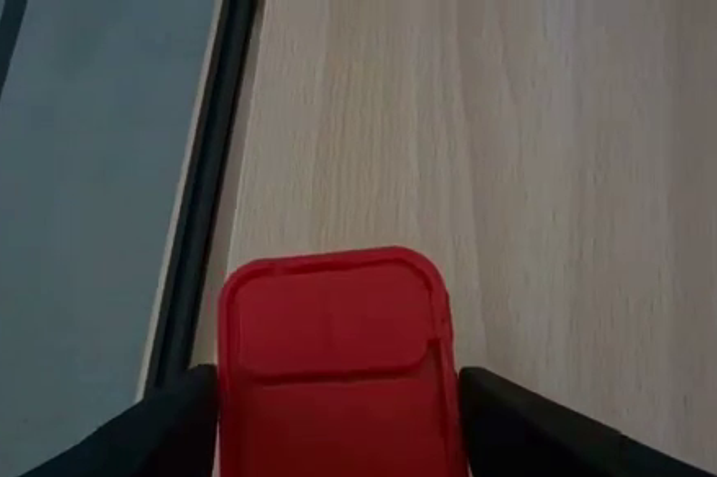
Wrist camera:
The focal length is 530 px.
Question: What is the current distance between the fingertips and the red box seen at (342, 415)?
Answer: 0.008 m

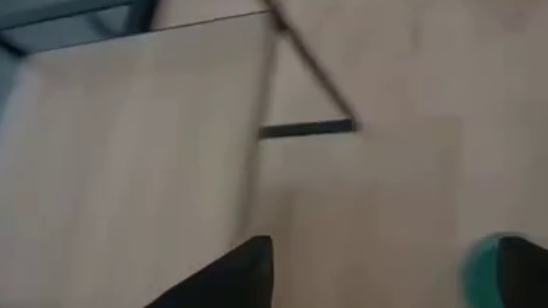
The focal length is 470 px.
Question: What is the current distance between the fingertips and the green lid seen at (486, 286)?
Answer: 0.114 m

